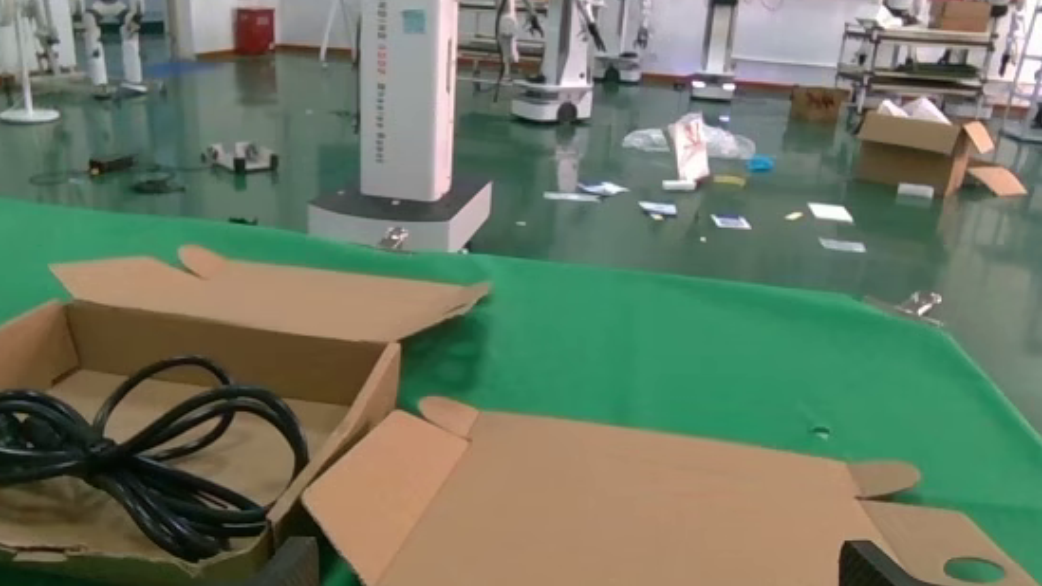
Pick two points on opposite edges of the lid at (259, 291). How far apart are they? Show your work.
Physical size: about 30.7 cm
Edges: (58, 265), (451, 317)
Apparent size = sqrt((451 - 58)^2 + (317 - 265)^2) = 396 px
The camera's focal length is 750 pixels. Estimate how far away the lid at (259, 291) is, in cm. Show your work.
Depth = focal length * physical size / apparent size = 750 * 30.7 / 396 = 58.1 cm
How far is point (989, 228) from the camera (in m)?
3.691
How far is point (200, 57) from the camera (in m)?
6.921
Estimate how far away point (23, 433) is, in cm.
40.7
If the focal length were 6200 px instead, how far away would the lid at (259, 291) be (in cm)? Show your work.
Depth = focal length * physical size / apparent size = 6200 * 30.7 / 396 = 480.7 cm
